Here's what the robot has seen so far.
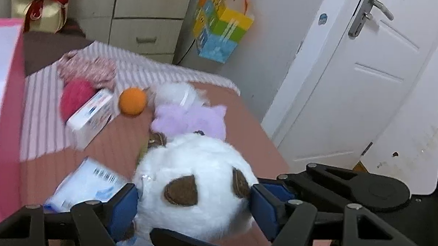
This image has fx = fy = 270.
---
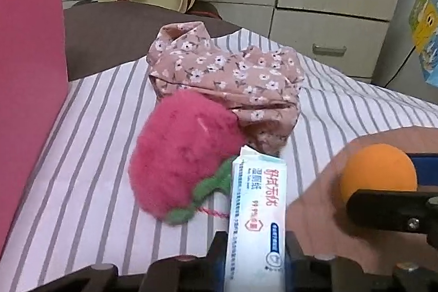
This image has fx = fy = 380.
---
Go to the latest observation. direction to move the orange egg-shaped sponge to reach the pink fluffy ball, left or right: left
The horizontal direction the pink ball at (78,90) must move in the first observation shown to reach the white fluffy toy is right.
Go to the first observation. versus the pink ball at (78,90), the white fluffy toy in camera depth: closer
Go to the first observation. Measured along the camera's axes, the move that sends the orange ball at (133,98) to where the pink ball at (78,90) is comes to 6 centimetres to the left, 1 centimetre up and 5 centimetres back.
